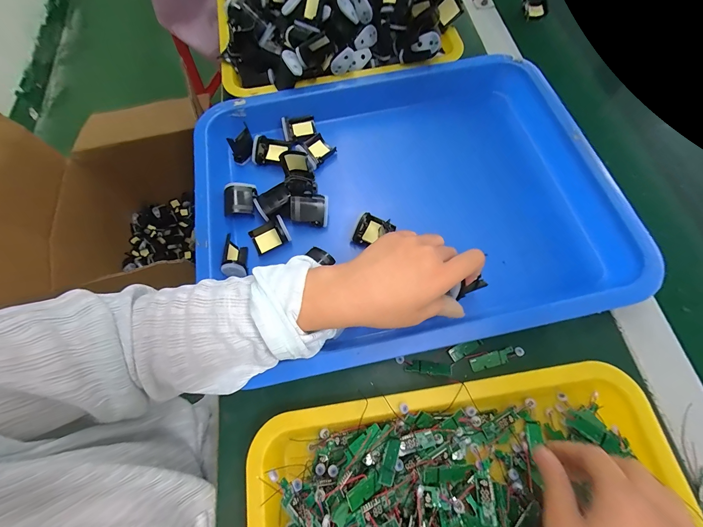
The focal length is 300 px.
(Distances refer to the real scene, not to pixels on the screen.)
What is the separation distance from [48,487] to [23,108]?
7.592 ft

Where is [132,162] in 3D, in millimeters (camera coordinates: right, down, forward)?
(-654, -302, 903)

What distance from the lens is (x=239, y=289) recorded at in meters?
0.23

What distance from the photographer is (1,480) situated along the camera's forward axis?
0.487ft

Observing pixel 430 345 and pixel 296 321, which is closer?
pixel 296 321

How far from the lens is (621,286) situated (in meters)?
0.28

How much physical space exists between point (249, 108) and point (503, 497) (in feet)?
1.55

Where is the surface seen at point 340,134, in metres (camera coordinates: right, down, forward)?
(-0.015, -0.180, 0.421)

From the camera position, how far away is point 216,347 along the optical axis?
22.7cm

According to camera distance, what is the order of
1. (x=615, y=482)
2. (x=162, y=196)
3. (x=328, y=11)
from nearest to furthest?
(x=615, y=482) < (x=328, y=11) < (x=162, y=196)

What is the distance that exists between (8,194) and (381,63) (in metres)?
0.91

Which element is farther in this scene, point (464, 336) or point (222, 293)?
point (464, 336)

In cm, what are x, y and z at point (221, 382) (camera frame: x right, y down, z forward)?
(-11.0, 10.0, 25.6)

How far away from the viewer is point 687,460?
256mm

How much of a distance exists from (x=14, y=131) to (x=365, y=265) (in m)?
1.04

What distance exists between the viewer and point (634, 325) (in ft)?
0.98

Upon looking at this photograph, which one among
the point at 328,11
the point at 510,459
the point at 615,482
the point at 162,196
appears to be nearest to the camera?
the point at 615,482

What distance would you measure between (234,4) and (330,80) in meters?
0.21

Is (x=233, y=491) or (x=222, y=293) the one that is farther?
(x=233, y=491)

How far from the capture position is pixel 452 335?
26.6cm

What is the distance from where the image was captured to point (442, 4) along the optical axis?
40.7 cm

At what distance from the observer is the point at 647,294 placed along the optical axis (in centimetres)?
27.1

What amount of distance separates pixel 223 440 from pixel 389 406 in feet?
0.52
